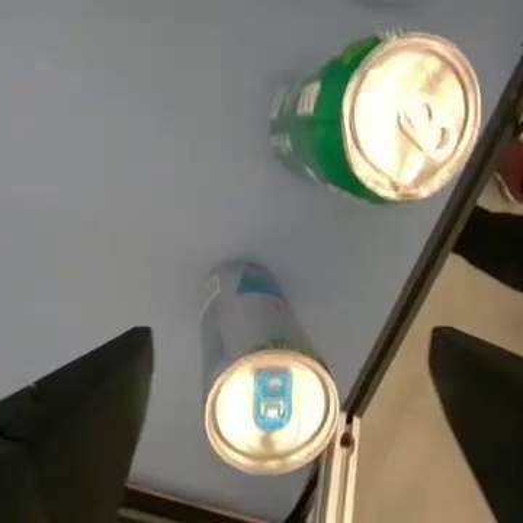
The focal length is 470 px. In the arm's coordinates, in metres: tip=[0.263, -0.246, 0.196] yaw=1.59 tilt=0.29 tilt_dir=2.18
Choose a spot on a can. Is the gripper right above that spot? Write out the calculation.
Can: at (375, 122)
Going straight down, the gripper lands at: (192, 240)
Offset right in the picture ≈ 0.049 m
Offset up in the picture ≈ 0.057 m
Picture right, in the arm's axes = (cos(yaw), sin(yaw)) = (cos(1.59), sin(1.59)) = (-0.019, 1.000)
Picture up, in the arm's axes = (-sin(yaw), cos(yaw)) = (-1.000, -0.019)
Move = offset right · picture right + offset up · picture up = 0.049 · (-0.019, 1.000) + 0.057 · (-1.000, -0.019) = (-0.058, 0.048) m
Goal = tip + move = (0.263, -0.246) + (-0.058, 0.048) = (0.205, -0.198) m
Length of the move = √((-0.058)² + 0.048²) = 0.075 m
Lined up (within 0.02 m)? 0.075 ≥ 0.02, so no
